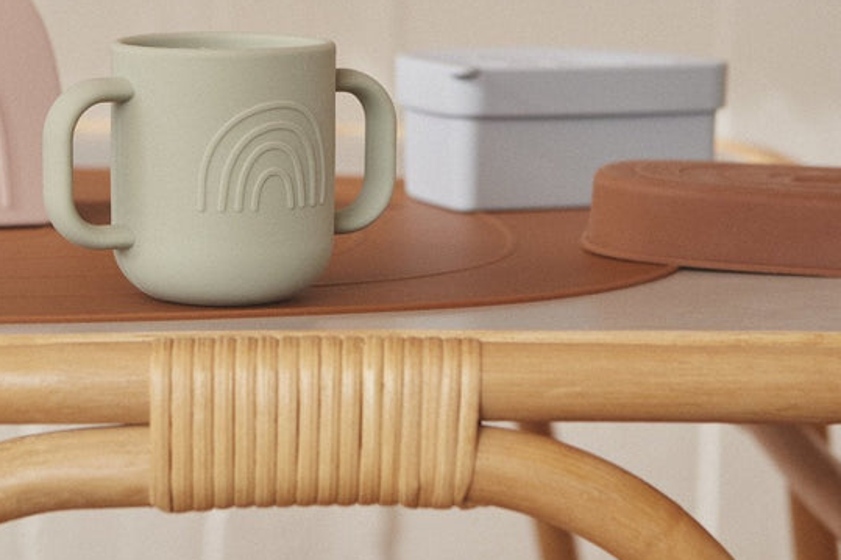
(1) Along whichever side is longest, how long is the cup handle located at (66, 164)? Spell it out.
Solution: fifty-six millimetres
(2) Can u tell how long the snack box lid located at (556, 81) is
Spell it out.
Solution: one hundred thirty-nine millimetres
(3) Tell me the actual length of the woven rattan binding located at (312, 421). Spell it out.
Solution: one hundred three millimetres
(4) Need the closer of the woven rattan binding located at (312, 421) and the snack box lid located at (556, 81) to the camera.
Solution: the woven rattan binding
